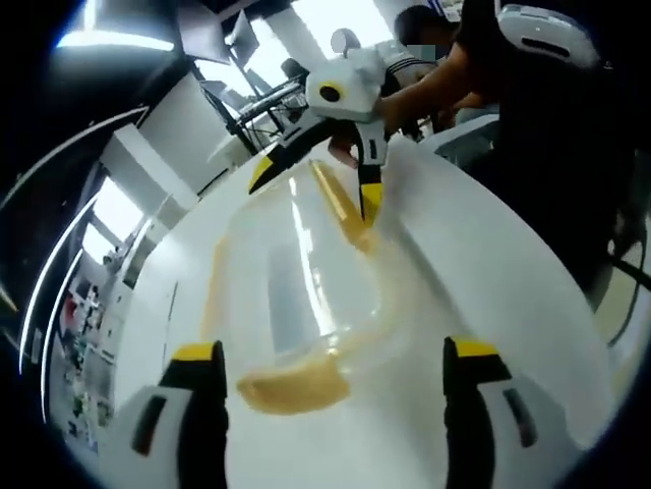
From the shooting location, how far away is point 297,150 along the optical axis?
0.231 meters

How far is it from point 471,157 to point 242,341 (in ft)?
1.778

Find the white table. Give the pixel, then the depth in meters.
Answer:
(509, 295), 0.114 meters

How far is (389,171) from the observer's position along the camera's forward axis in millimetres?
269

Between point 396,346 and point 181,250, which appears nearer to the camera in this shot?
point 396,346

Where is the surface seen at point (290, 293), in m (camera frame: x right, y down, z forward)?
(-0.042, 0.053, 0.221)

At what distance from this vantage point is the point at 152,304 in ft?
1.454

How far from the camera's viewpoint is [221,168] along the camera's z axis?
4.472 metres

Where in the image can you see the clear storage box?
(305,295)

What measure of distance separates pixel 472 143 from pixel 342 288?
0.439 meters

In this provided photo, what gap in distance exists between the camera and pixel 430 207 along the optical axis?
0.655ft

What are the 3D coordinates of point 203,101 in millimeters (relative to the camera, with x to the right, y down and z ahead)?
(-2789, -3136, 3331)

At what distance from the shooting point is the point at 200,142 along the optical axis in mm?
3922

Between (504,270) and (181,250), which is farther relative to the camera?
(181,250)

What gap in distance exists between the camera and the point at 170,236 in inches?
28.95

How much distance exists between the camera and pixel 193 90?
3.061 metres

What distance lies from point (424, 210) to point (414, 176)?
0.061 m

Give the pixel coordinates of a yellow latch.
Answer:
[295,389]

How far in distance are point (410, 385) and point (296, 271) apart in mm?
166

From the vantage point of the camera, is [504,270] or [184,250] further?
[184,250]
